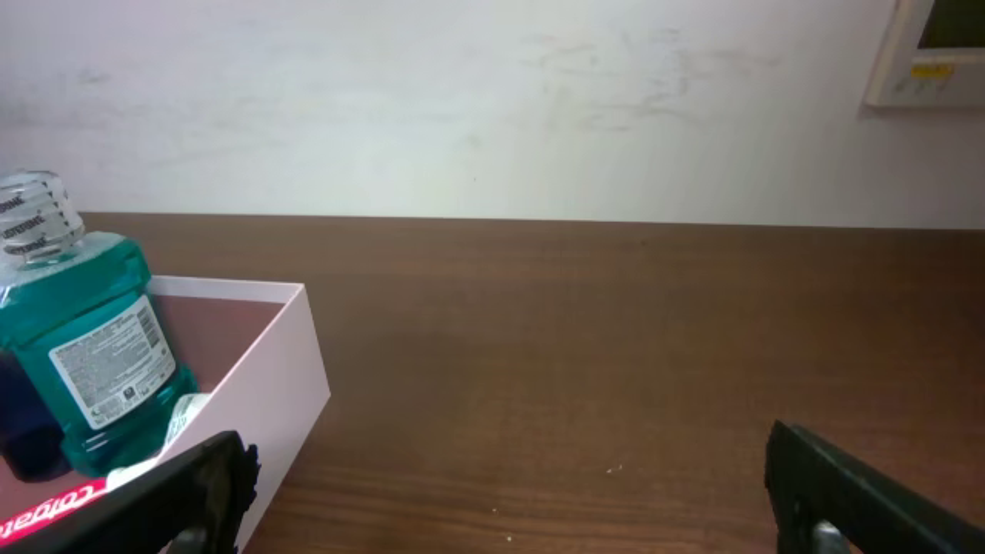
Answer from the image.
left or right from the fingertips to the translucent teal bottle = left
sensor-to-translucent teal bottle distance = 0.260 m
